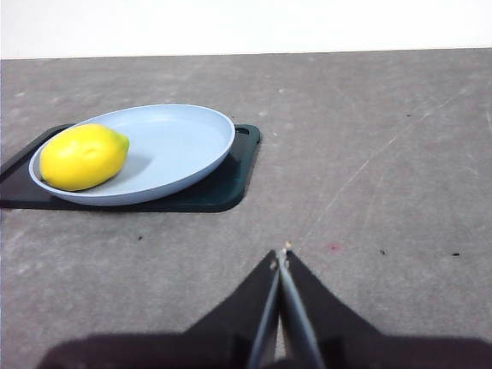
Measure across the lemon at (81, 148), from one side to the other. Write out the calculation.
Physical span ≈ 5.7 cm
Edges: (76, 126), (91, 185)
Span in the image = √((91 − 76)² + (185 − 126)²) = 61 px
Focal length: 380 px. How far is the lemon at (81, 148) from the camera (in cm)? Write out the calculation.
Depth = focal length × physical span ÷ span in the image = 380 × 5.7 ÷ 61 = 35.5 cm
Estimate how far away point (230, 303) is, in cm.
9.2
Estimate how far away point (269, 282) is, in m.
0.104
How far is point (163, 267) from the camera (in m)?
0.296
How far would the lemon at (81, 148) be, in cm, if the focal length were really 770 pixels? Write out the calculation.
Depth = focal length × physical span ÷ span in the image = 770 × 5.7 ÷ 61 = 72.0 cm
